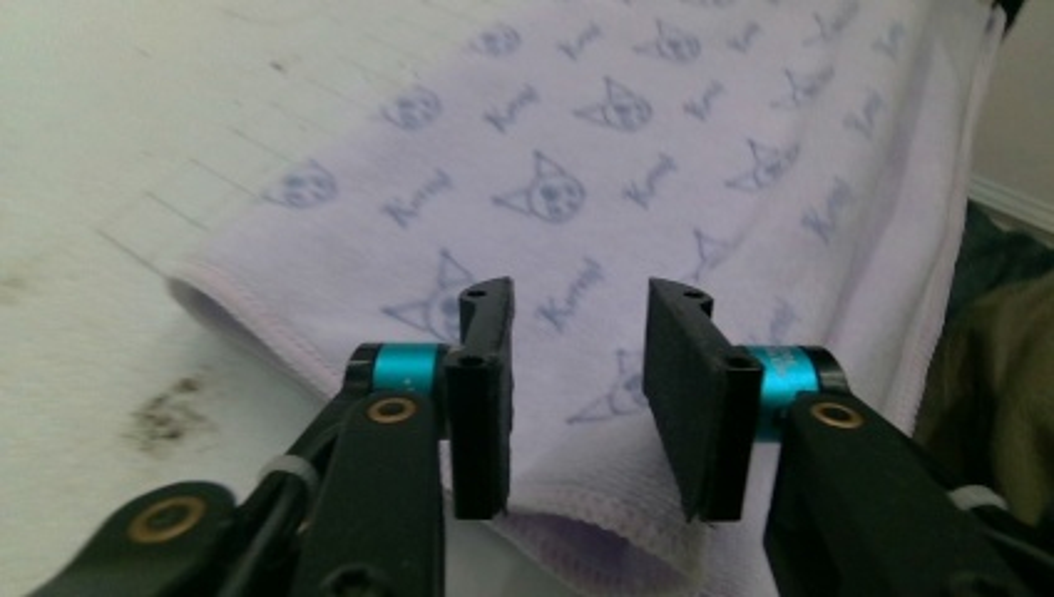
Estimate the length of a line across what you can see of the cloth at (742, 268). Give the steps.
Real size ≈ 21.0 cm
Edges: (450, 58), (918, 395)
Size in the image = √((918 − 450)² + (395 − 58)²) = 577 px
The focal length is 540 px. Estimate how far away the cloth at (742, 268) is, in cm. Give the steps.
Distance from the camera = focal length × real size / size in the image = 540 × 21.0 / 577 = 19.7 cm
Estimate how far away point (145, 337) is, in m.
0.156
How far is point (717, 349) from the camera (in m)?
0.078
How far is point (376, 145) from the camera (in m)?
0.185
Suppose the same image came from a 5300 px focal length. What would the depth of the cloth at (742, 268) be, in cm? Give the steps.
Distance from the camera = focal length × real size / size in the image = 5300 × 21.0 / 577 = 192.9 cm
